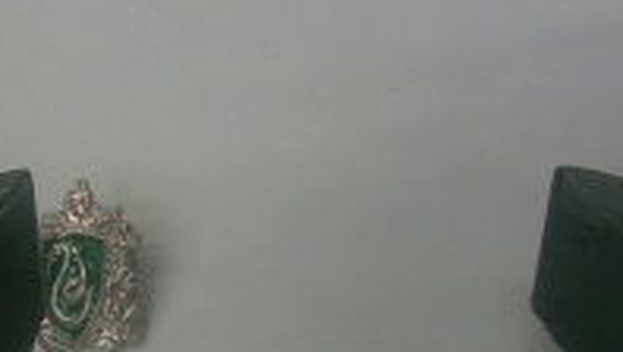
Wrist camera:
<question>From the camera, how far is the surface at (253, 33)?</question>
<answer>~7.2 inches</answer>
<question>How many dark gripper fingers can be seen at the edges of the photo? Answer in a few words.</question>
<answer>Two gripper fingers</answer>
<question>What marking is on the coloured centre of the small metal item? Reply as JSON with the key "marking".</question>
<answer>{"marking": "a curving silver snake-like shape"}</answer>
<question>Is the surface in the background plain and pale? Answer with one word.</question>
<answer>Yes</answer>
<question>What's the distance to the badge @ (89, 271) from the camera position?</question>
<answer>~5.7 inches</answer>
